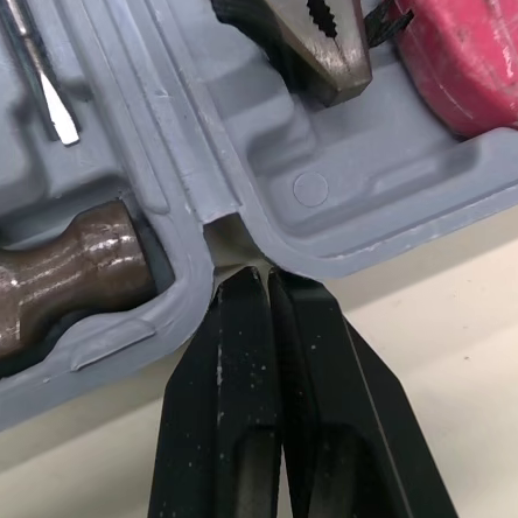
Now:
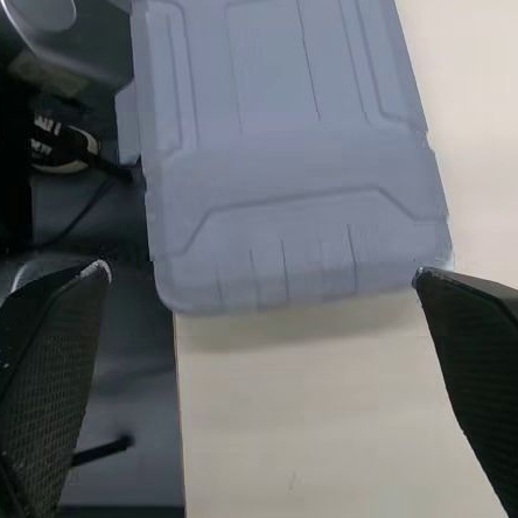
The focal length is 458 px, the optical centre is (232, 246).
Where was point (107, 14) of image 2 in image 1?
out of view
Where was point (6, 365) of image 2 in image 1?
on the gripper
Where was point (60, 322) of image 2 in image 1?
on the gripper
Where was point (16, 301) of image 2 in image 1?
on the gripper
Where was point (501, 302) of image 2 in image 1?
on the gripper
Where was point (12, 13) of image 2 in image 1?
out of view
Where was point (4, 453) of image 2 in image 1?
on the gripper
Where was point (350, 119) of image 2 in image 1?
out of view
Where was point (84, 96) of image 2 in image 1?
out of view
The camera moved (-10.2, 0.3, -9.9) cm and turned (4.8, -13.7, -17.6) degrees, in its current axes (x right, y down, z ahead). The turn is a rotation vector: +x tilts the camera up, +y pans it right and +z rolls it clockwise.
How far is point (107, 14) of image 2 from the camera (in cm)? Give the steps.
In image 1: out of view, so can't triangulate
Depth ~ 38.1 cm
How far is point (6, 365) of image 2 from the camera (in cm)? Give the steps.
In image 1: it moves with the camera, so can't triangulate
Depth ~ 6.0 cm
